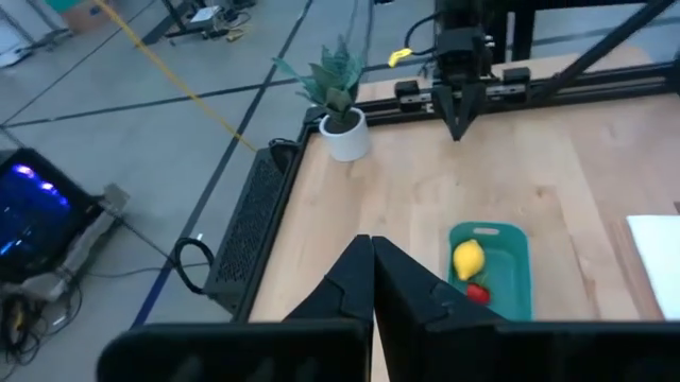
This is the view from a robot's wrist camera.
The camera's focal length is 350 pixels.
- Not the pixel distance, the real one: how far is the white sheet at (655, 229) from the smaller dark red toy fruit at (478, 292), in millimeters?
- 261 mm
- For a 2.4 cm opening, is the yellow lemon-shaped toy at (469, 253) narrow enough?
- Nope
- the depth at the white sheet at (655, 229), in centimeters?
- 46.7 cm
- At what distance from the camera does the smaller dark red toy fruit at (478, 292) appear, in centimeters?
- 45.4 cm
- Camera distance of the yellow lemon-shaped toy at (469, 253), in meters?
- 0.484 m
